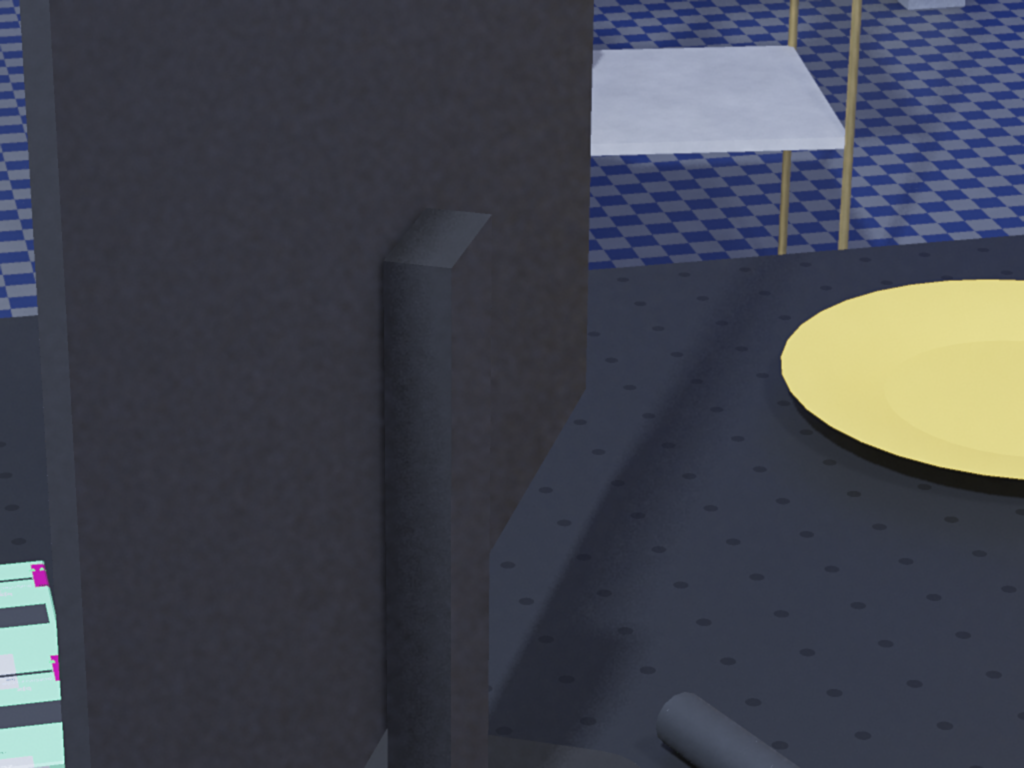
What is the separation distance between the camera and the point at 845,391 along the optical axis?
5.360ft

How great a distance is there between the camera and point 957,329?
67.78 inches

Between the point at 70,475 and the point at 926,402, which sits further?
the point at 926,402

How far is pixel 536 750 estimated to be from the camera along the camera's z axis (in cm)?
129.3

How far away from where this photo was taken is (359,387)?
3.507 ft

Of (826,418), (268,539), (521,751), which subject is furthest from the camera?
(826,418)

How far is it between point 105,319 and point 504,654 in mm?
595

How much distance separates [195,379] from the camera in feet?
2.945

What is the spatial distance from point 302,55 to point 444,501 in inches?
8.27

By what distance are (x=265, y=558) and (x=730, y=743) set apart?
34.8 cm

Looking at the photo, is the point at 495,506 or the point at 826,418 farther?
the point at 826,418

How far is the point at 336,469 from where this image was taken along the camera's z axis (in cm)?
105.3

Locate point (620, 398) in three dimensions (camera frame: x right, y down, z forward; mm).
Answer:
(59, 8, 1649)

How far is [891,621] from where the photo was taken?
1.421 meters

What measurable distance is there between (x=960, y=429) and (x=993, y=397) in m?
0.048

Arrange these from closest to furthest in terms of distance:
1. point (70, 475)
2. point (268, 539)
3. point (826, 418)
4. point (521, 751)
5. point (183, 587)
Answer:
1. point (70, 475)
2. point (183, 587)
3. point (268, 539)
4. point (521, 751)
5. point (826, 418)

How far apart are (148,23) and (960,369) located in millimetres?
924

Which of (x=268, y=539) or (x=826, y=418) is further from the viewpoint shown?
(x=826, y=418)

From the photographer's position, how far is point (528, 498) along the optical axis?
1.536 m

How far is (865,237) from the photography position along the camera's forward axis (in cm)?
372.9

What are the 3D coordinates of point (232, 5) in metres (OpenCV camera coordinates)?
(-0.082, -0.111, 0.893)

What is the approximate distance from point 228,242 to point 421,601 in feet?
0.826

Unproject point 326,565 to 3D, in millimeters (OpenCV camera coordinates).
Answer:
(-64, 63, 1054)
